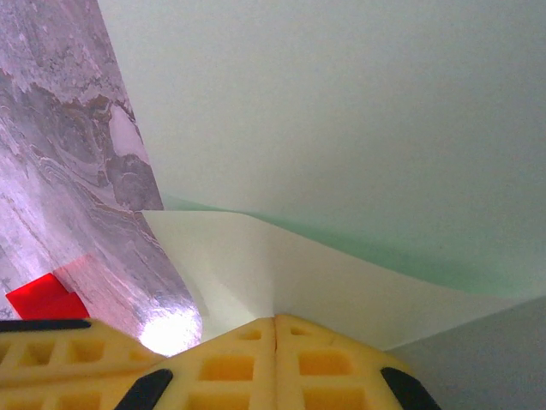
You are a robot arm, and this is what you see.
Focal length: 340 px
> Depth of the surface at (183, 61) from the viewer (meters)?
Maybe 0.076 meters.
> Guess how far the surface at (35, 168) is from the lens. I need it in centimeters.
Close to 18.1 centimeters.
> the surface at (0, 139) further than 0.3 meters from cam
nope
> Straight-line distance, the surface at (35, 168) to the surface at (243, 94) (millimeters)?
About 167 millimeters apart.
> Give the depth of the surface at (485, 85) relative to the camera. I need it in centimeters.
The camera is 4.3 centimeters from the surface at (485, 85).
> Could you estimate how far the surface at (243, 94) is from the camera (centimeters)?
6.9 centimeters, roughly.
